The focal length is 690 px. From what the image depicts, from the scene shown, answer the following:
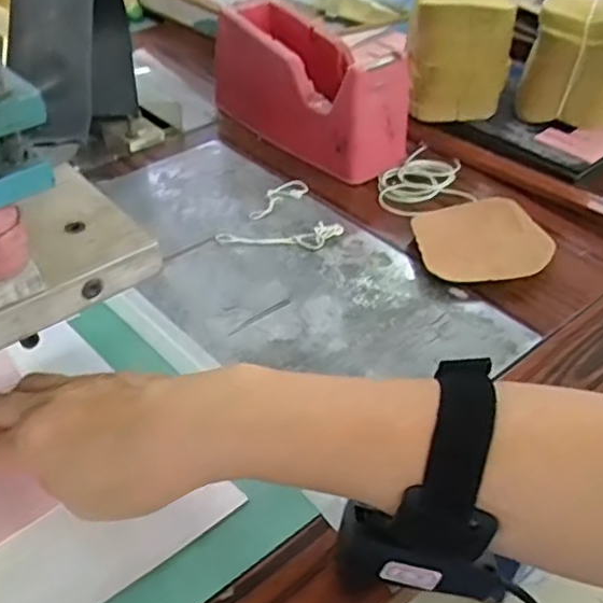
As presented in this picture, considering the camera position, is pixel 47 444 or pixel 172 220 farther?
pixel 172 220

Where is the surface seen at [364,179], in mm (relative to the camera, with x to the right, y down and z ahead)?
(52, -101, 583)

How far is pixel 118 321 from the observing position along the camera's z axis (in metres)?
0.448

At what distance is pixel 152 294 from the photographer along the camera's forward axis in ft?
1.560

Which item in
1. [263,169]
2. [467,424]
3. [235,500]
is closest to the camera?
[467,424]

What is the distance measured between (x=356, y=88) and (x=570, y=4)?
189 millimetres

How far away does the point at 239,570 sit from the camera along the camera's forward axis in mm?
318

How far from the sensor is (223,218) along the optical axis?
542 millimetres

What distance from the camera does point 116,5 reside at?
592 millimetres

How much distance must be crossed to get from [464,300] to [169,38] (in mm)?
553

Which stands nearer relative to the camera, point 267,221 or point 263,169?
point 267,221

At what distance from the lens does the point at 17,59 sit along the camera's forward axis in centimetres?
45.3

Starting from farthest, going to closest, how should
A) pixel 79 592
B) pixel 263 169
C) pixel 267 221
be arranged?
pixel 263 169, pixel 267 221, pixel 79 592

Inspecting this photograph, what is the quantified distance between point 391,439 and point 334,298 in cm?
22.3

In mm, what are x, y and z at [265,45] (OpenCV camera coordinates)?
(-31, -216, 595)

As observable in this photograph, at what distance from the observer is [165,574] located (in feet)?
1.033

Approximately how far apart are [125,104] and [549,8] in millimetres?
362

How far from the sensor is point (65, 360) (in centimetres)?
42.0

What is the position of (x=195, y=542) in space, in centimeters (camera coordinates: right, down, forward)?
(-5.2, 11.7, 32.6)

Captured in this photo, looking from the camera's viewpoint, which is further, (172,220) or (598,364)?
(172,220)

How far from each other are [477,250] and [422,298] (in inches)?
2.24

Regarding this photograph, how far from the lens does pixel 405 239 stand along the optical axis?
1.706 ft

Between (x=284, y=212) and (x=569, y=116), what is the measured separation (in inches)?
10.20
